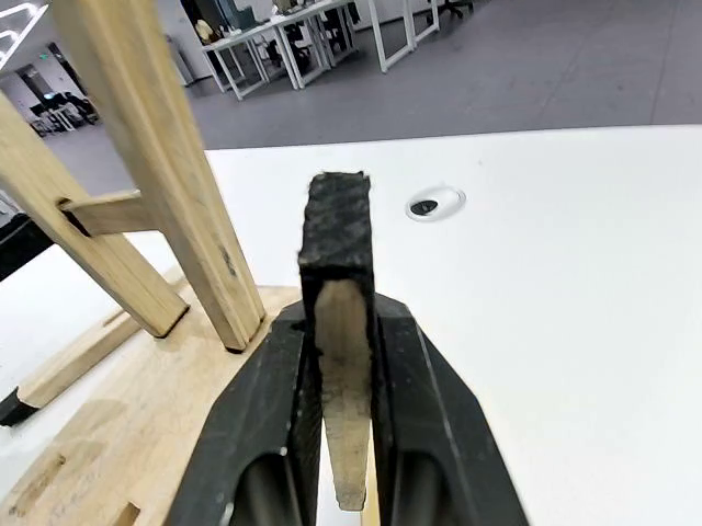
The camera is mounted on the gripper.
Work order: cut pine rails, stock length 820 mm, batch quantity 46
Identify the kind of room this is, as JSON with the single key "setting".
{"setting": "office"}
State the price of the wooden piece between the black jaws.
Can't tell from the photo
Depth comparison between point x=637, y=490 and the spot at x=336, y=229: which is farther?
point x=637, y=490
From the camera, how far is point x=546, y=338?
8.0 in
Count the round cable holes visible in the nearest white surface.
One
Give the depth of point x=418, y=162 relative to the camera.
15.6 in
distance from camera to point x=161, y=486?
7.3 in
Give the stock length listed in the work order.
820 mm
